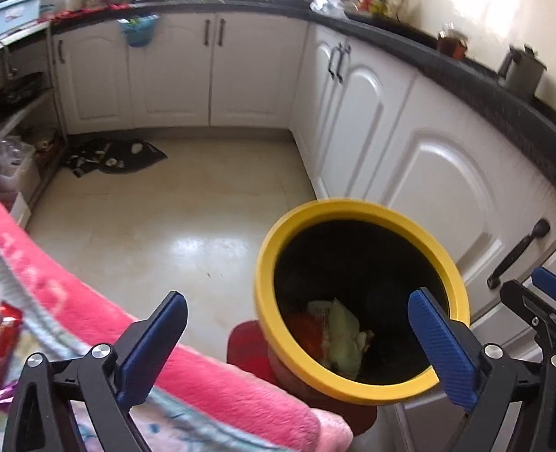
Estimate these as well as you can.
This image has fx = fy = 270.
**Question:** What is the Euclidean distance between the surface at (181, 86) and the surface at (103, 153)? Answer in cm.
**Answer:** 52.9 centimetres

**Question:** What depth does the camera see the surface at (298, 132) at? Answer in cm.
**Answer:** 123.0 centimetres

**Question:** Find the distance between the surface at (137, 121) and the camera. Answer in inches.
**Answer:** 47.0 inches

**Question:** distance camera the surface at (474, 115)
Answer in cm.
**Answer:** 29.7 centimetres

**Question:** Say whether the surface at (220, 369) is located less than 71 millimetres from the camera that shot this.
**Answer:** no

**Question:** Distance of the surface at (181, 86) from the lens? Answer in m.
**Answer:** 1.110 metres

